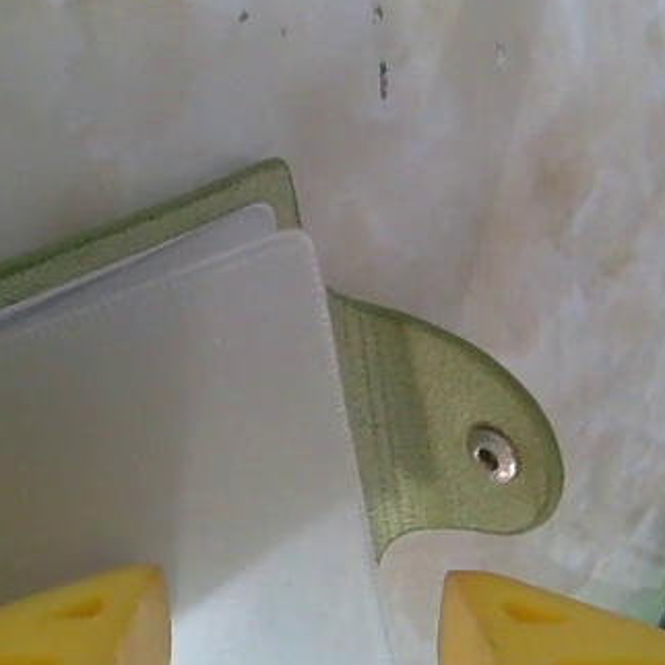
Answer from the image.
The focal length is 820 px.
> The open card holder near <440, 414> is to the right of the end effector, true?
yes
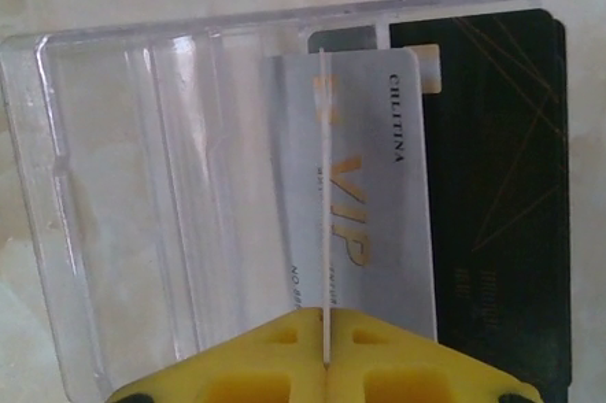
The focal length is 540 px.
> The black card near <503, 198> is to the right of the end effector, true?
yes
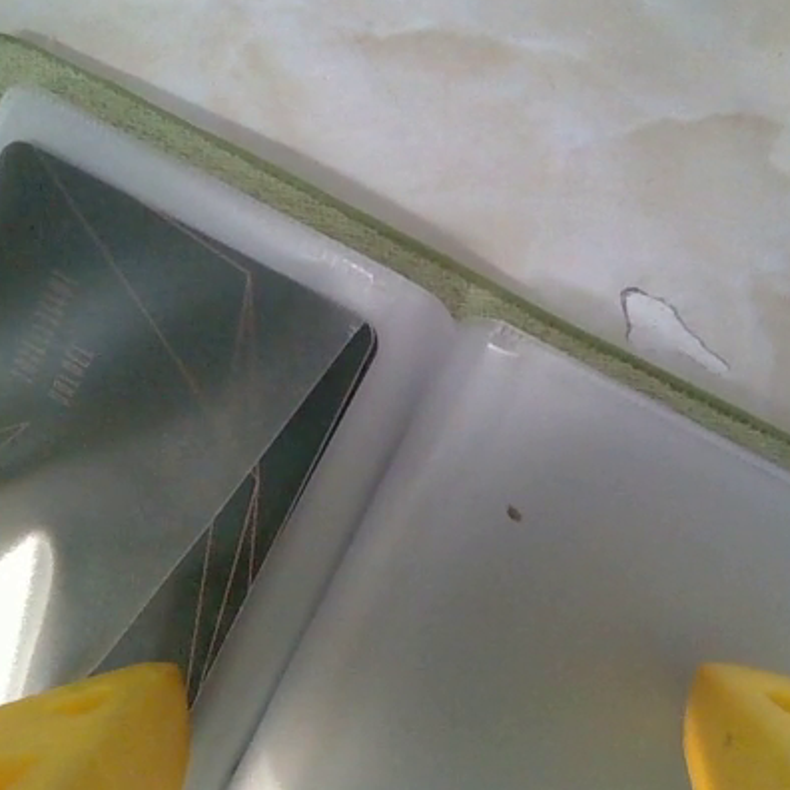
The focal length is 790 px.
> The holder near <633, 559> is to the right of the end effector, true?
yes
